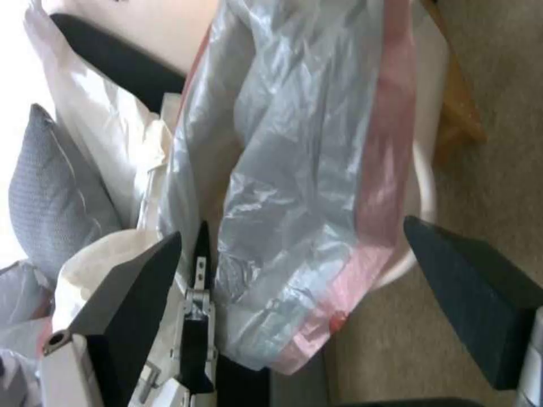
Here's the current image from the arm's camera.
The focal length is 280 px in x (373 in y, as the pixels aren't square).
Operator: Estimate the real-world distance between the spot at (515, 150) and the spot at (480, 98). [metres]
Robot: 0.105 m.
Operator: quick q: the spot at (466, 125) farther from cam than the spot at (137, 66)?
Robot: No.
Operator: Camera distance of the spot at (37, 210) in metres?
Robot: 0.590 m.
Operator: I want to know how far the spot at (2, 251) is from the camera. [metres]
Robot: 0.677 m.
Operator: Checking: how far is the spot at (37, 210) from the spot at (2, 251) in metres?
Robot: 0.200 m.
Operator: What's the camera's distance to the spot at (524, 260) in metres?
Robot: 0.427 m.
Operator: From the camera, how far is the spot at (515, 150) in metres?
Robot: 0.459 m.
